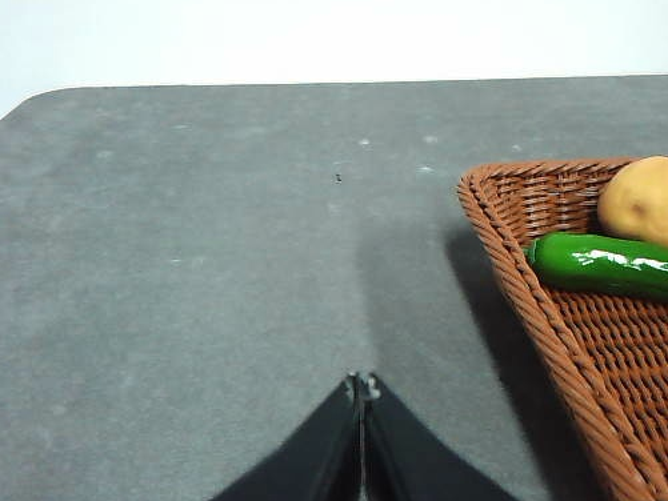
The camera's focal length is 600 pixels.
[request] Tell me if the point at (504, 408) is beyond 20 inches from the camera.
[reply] No.
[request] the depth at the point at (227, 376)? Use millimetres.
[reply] Approximately 305 millimetres.
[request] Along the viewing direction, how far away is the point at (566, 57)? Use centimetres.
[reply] Somewhere near 73.8 centimetres.
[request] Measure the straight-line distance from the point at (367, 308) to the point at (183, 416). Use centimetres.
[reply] Approximately 12.0 centimetres.
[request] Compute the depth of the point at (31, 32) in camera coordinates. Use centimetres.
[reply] Approximately 69.1 centimetres.
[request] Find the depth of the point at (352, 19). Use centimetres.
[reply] Its depth is about 70.3 centimetres.
